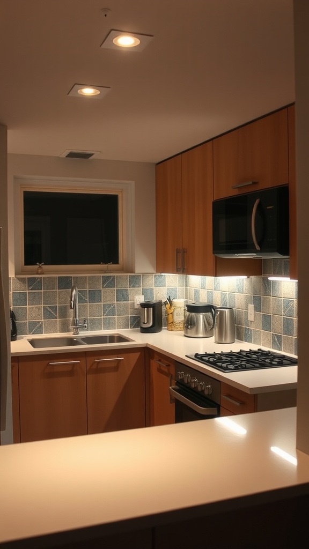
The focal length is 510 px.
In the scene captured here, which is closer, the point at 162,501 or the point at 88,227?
the point at 162,501

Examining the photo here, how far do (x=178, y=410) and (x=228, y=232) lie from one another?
1168 millimetres

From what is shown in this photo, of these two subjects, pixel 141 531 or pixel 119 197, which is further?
pixel 119 197

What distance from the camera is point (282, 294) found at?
3.17 m

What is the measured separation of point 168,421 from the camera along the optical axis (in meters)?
3.45

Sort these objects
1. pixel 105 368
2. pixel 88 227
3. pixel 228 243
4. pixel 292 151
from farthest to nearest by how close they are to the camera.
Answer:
1. pixel 88 227
2. pixel 105 368
3. pixel 228 243
4. pixel 292 151

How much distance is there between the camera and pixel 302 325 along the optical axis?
4.66 feet

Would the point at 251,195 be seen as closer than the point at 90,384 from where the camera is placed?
Yes

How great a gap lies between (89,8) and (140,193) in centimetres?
267

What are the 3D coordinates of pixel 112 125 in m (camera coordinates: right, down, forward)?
(-0.24, -0.88, 3.02)

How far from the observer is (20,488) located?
1232 mm

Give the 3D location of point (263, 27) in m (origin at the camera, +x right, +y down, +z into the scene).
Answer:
(0.37, -0.85, 1.76)

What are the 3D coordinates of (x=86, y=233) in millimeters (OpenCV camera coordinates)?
(-570, -344, 4309)

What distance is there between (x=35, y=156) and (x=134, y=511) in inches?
129

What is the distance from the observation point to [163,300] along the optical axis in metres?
4.39

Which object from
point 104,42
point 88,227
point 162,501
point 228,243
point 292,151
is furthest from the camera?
point 88,227

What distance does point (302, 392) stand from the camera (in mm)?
1443

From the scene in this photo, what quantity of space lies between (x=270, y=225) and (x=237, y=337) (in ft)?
3.94

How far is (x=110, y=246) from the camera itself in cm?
440

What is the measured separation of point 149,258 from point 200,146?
45.5 inches

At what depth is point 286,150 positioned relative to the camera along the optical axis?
2.66 meters

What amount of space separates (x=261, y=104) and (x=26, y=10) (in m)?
1.41

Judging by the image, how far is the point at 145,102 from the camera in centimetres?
259
